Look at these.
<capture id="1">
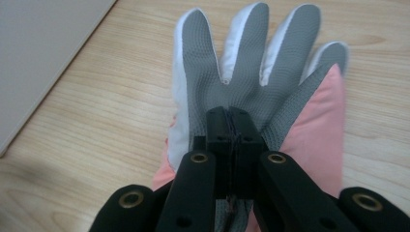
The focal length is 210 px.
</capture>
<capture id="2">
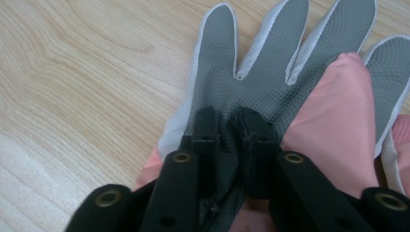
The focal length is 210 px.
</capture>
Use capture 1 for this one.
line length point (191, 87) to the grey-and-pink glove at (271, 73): 2.9 in
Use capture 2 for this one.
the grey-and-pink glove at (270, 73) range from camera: 4.4 in
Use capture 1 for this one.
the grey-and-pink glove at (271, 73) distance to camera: 6.1 in
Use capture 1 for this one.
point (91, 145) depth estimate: 7.1 in
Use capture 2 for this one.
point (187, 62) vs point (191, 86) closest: point (191, 86)
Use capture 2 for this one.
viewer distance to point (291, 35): 4.5 in
